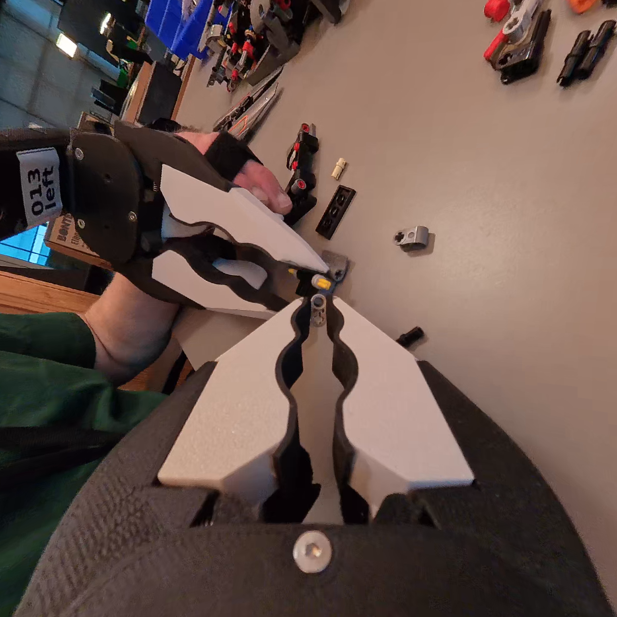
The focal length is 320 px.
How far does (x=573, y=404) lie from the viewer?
92 millimetres

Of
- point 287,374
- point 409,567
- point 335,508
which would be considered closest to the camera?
point 409,567

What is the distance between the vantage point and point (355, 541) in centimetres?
4.8

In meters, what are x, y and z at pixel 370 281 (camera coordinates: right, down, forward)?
(0.033, -0.013, 0.169)

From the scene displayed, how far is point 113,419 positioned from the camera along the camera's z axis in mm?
287

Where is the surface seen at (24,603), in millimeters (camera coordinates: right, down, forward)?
(-42, 44, 46)

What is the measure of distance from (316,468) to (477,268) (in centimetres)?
12.2

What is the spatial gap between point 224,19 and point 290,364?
1.792 ft

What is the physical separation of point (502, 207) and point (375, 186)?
7.7 centimetres

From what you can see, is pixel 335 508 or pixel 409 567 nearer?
pixel 409 567

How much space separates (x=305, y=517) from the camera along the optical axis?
0.155m

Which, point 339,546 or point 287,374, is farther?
point 287,374

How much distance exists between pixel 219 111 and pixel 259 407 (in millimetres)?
523

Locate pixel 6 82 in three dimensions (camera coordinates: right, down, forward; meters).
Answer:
(-4.498, -3.336, 5.168)

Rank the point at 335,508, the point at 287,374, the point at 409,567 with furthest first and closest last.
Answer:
the point at 335,508
the point at 287,374
the point at 409,567

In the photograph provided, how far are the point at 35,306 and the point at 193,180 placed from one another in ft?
2.210

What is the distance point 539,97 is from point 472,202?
1.70 inches

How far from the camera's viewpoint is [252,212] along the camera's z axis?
17.2cm

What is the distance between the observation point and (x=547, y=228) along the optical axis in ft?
0.365

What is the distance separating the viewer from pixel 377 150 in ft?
0.635

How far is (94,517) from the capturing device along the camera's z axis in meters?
0.056

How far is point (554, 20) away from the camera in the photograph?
131 millimetres
